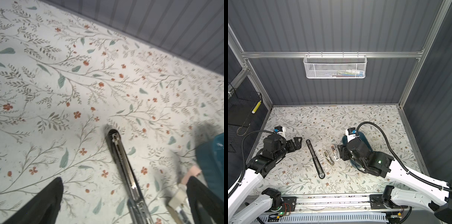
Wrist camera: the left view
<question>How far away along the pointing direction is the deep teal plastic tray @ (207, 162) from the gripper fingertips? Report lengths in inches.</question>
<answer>6.8in</answer>
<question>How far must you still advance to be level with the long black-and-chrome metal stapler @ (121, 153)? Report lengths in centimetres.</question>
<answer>13.8cm</answer>
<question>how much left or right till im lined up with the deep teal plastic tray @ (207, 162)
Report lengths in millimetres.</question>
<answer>right 218mm</answer>
